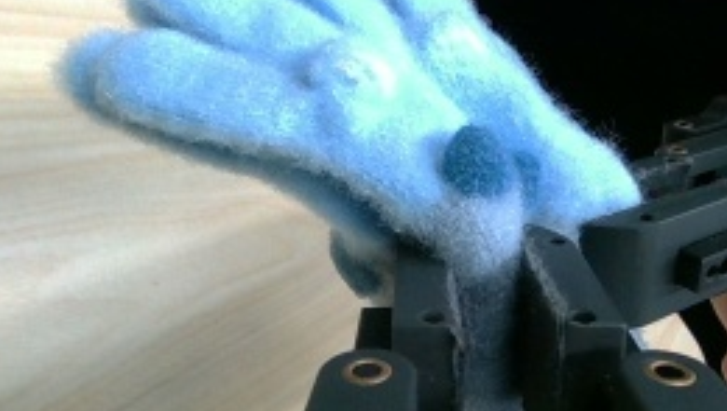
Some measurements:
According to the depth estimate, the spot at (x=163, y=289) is 8.2 inches from the camera.
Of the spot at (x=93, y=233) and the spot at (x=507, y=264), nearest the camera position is the spot at (x=507, y=264).
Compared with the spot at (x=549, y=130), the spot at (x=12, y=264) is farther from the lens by 3.3 inches.
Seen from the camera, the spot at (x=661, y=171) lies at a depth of 5.4 inches.
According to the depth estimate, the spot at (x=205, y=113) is 3.3 inches from the camera.
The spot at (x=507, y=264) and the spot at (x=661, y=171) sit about 2.8 inches from each other.
